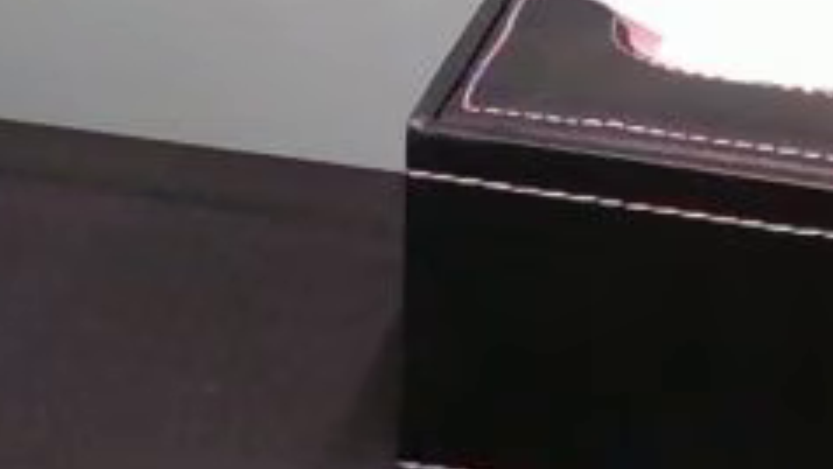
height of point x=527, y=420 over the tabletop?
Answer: About 29 mm.
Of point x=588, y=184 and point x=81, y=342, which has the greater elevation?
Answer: Point x=588, y=184.
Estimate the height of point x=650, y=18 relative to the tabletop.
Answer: About 99 mm.
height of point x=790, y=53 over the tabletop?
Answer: About 97 mm.
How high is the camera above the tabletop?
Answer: About 218 mm.
